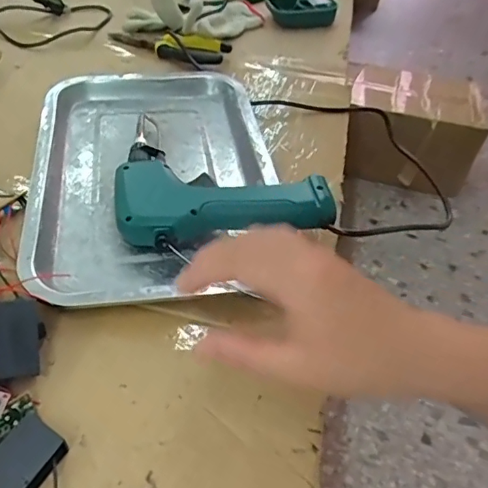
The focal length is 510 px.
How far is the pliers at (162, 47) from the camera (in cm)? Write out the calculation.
Opposite edges: (109, 33), (225, 54)
True span parallel to the image plane: about 14.5 cm
Apparent span = sqrt((225 - 109)^2 + (54 - 33)^2) = 118 px
Distance from the camera = focal length * true span / apparent span = 510 * 14.5 / 118 = 62.7 cm
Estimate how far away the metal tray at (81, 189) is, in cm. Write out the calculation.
Opposite edges: (29, 184), (277, 182)
True span parallel to the image plane: about 22.6 cm
Apparent span = sqrt((277 - 29)^2 + (184 - 182)^2) = 248 px
Distance from the camera = focal length * true span / apparent span = 510 * 22.6 / 248 = 46.5 cm
